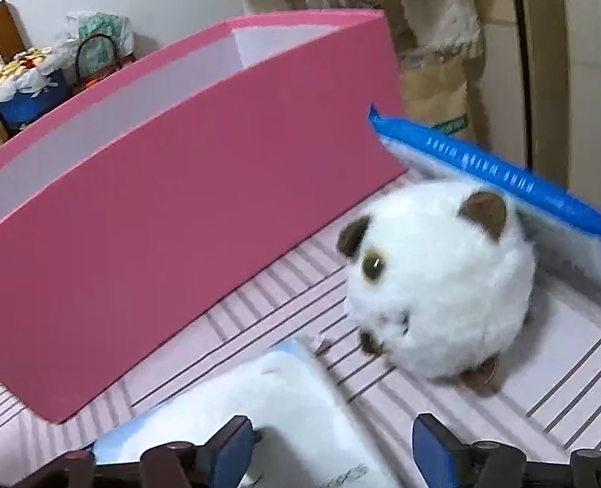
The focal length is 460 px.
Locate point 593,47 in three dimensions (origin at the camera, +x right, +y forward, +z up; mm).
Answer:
(581, 751, 435)

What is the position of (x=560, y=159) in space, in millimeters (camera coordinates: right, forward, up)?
(645, 1025, 236)

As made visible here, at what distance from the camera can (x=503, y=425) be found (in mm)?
154

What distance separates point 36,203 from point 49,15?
1.398 meters

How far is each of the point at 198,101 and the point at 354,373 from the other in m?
0.144

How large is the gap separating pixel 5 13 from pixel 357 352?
1.501m

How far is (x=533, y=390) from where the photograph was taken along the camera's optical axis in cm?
16.2

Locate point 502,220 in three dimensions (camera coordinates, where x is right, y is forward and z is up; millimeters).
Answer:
(68, 147, 10)

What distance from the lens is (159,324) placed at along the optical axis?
24.0cm

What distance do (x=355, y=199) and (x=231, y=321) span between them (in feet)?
0.365

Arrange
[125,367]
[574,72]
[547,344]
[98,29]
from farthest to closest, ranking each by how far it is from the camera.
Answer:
[98,29] → [574,72] → [125,367] → [547,344]

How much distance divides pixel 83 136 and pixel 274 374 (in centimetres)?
29.5

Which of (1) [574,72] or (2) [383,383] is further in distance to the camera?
(1) [574,72]

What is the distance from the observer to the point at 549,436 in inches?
5.66

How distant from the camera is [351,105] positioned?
0.862 ft

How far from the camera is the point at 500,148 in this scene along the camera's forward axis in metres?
1.269

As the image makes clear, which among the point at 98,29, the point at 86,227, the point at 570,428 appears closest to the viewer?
the point at 570,428

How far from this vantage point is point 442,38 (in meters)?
1.100

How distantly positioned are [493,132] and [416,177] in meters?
1.118

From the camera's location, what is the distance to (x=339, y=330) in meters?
0.217

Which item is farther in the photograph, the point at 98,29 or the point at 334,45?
the point at 98,29

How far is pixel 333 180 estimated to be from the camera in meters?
0.277

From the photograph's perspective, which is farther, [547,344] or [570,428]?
[547,344]
